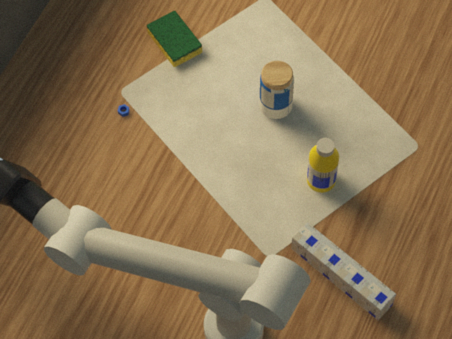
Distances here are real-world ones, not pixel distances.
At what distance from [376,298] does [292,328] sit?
0.487 ft

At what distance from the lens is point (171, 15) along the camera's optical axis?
2122mm

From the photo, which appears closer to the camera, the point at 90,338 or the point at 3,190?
the point at 3,190

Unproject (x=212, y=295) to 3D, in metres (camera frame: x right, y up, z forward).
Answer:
(-0.020, -0.185, 1.631)

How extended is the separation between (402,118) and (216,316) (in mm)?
544

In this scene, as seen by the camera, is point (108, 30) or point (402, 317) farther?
point (108, 30)

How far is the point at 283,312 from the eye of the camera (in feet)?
5.14

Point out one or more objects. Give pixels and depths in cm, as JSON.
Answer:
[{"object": "jar", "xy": [276, 90], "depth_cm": 194.9}, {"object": "sponge", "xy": [174, 38], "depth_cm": 209.6}]

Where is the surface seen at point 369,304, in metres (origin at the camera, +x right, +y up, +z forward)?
(0.235, -0.220, 1.817)

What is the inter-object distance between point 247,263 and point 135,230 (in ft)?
1.11

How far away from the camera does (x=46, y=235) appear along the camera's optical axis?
1.72 metres

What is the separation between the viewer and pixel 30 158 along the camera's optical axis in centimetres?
200.2

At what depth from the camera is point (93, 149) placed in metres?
2.01

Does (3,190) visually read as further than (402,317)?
No

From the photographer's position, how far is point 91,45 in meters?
2.12

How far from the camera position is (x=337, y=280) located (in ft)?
6.07

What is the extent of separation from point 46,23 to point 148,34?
0.20 meters

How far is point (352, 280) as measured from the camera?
5.995 feet
